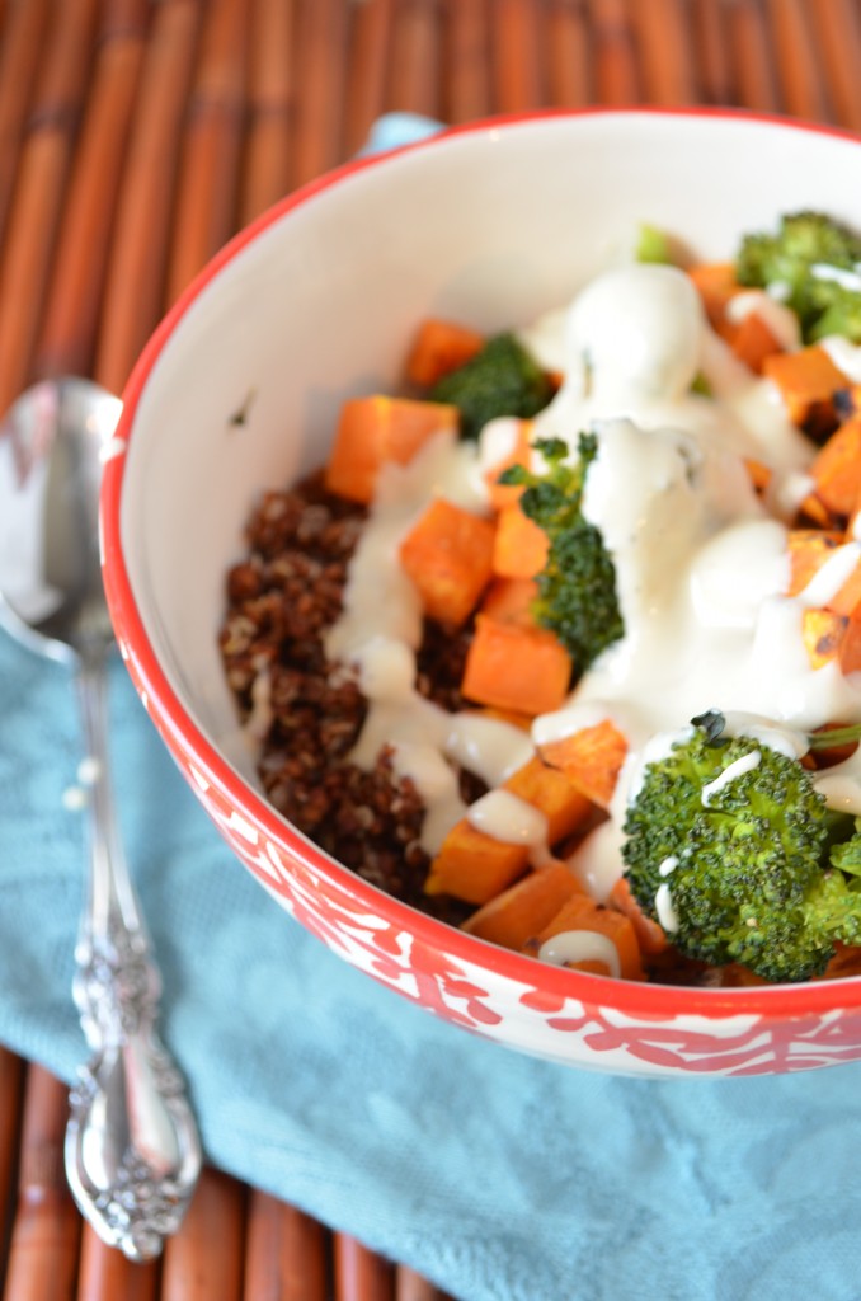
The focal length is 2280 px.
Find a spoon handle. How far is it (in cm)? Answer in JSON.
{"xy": [122, 1037], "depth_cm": 37.5}
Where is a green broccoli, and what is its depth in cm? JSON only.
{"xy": [572, 553], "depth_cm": 37.4}
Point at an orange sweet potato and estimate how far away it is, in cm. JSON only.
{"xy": [380, 440], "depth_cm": 41.0}
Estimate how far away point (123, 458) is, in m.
0.365
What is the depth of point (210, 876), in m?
0.398
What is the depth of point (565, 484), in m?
0.380
